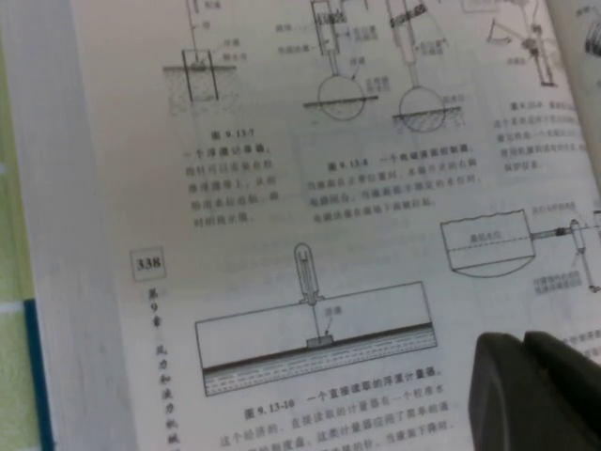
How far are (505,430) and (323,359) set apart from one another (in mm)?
103

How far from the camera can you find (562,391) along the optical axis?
8.9cm

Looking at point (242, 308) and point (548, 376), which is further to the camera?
point (242, 308)

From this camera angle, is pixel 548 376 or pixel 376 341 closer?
pixel 548 376

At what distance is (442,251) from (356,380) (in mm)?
55

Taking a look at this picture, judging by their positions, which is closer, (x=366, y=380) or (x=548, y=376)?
(x=548, y=376)

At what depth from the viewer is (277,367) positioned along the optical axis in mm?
177

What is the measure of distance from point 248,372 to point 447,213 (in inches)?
3.54

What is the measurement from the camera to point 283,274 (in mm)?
184

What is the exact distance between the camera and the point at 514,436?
0.249 ft

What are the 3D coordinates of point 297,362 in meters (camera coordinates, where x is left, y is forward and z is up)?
(0.000, 0.179, -0.040)

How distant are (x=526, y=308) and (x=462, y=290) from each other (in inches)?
1.00

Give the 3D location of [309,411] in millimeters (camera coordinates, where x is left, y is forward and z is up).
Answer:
(-4, 176, -55)

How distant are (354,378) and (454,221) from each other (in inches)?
2.64

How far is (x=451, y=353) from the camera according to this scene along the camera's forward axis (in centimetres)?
19.3

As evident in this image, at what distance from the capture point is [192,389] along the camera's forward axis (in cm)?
16.9

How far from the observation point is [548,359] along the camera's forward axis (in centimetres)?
9.7

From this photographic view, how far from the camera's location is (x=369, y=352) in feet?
0.608

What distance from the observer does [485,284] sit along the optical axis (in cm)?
20.2

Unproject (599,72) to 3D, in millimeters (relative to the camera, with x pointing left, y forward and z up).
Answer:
(-119, 224, 64)

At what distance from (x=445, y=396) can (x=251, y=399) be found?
2.56 inches
